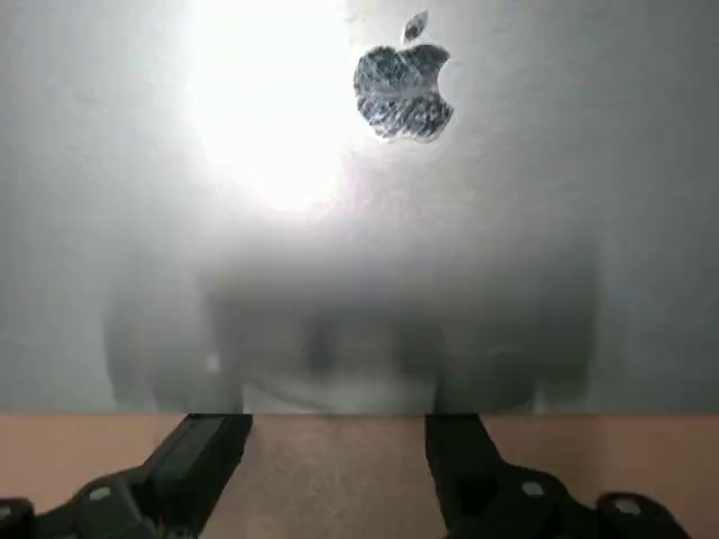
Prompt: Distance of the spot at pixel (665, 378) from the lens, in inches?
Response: 6.2

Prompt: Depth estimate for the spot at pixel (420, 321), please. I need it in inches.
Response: 6.1

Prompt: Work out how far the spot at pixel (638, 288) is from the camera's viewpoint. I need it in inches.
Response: 6.0

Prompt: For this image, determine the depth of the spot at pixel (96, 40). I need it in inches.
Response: 5.7

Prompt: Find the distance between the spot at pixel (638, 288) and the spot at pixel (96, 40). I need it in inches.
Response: 8.0

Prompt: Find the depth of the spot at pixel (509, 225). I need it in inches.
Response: 5.9

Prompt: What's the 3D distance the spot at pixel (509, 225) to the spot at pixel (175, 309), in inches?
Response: 4.8

